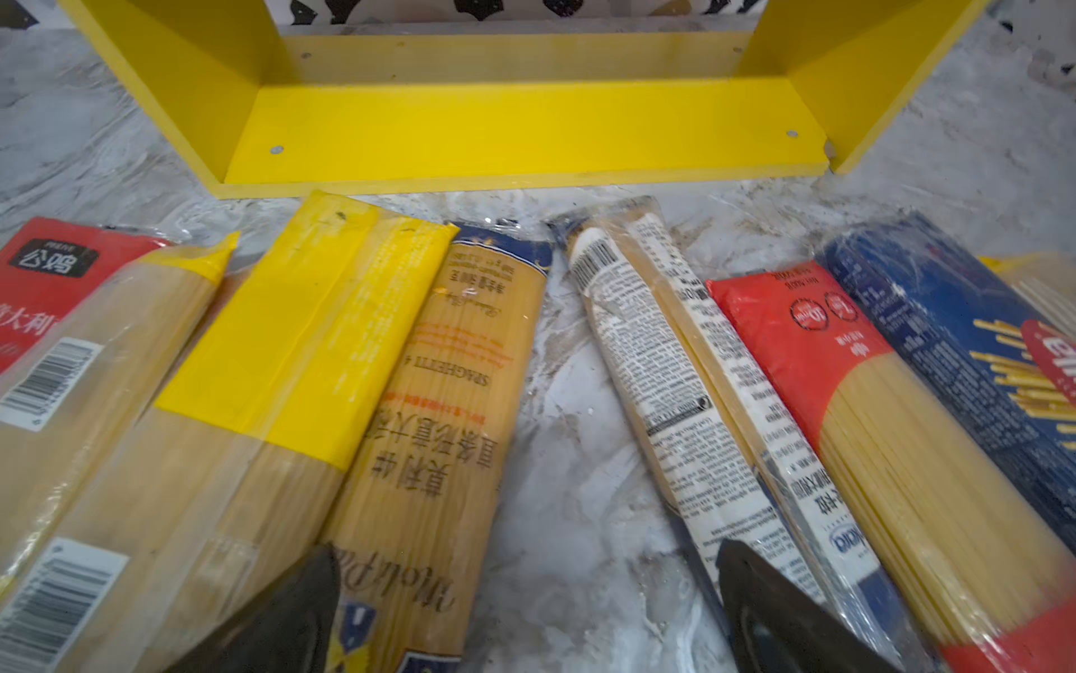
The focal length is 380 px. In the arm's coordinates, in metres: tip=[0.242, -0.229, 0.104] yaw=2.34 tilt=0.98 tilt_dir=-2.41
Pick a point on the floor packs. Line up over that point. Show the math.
Floor packs: at (430, 408)
Going straight down, the gripper lands at: (513, 577)
Gap right in the picture ≈ -0.042 m
Gap up in the picture ≈ 0.067 m
Picture right, in the arm's axes = (cos(yaw), sin(yaw)) = (cos(2.34), sin(2.34)) = (-0.696, 0.718)
Picture up, in the arm's axes = (-sin(yaw), cos(yaw)) = (-0.718, -0.696)
Move = gap right · picture right + gap up · picture up = -0.042 · (-0.696, 0.718) + 0.067 · (-0.718, -0.696) = (-0.019, -0.077) m
Target = tip + move = (0.242, -0.229) + (-0.019, -0.077) = (0.223, -0.306) m
Length of the move = √((-0.019)² + (-0.077)²) = 0.079 m
Lined up before the move (within 0.02 m)? 0.079 ≥ 0.02, so no
